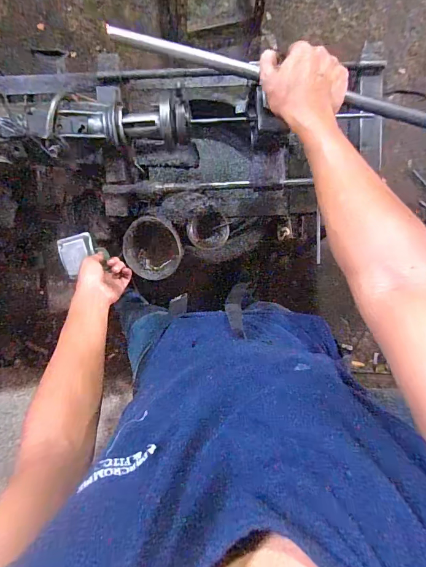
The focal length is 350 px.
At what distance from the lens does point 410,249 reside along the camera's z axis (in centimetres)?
31.4

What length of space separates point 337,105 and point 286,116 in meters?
0.067

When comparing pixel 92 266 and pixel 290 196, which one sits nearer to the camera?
pixel 92 266

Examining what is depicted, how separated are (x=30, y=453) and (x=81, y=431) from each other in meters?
0.056

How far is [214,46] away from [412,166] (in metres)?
0.913

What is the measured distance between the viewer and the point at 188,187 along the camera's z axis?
2.177ft

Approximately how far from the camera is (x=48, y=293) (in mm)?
1225

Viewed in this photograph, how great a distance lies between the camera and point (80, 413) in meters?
0.421

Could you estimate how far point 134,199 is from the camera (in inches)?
26.60

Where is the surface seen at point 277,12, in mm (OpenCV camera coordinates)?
(245, -1028, 1302)

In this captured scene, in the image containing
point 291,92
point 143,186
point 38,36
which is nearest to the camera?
point 291,92

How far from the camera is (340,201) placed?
1.174ft

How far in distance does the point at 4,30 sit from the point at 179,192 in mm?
1234

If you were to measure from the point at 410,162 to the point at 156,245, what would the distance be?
3.855 feet

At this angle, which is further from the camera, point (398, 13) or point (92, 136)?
point (398, 13)

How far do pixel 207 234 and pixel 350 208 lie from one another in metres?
0.412

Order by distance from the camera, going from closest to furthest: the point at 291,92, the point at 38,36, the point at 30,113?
the point at 291,92 → the point at 30,113 → the point at 38,36

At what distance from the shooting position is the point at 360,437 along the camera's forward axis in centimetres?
27.0

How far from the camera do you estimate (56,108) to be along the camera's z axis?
56.5 cm

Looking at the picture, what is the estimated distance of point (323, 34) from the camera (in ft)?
4.345

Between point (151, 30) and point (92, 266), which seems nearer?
point (92, 266)

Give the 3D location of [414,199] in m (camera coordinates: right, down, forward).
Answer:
(0.799, -0.337, 1.387)

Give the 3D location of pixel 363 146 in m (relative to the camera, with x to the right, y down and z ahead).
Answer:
(0.282, -0.259, 0.655)
